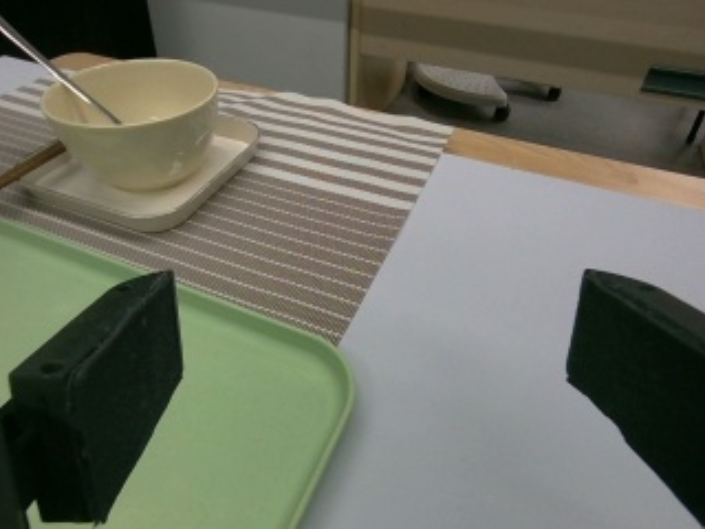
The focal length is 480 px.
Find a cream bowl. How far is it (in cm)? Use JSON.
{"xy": [142, 155], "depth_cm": 31.5}
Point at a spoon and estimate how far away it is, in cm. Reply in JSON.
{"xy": [3, 27], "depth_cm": 33.9}
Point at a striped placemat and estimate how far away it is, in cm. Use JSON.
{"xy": [283, 245], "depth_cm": 31.6}
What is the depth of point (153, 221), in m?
0.32
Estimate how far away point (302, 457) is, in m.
0.21
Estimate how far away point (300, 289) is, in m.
0.29
